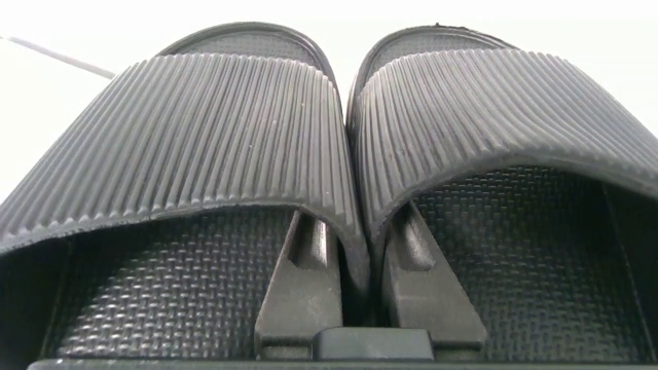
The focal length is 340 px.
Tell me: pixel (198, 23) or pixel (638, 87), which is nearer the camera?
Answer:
pixel (638, 87)
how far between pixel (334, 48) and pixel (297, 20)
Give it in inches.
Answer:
2.3in
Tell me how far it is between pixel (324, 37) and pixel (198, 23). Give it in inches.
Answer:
5.2in
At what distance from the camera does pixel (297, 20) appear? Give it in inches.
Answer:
13.3in
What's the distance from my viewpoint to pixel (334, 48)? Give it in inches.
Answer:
12.5in
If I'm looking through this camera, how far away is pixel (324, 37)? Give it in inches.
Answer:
12.7in
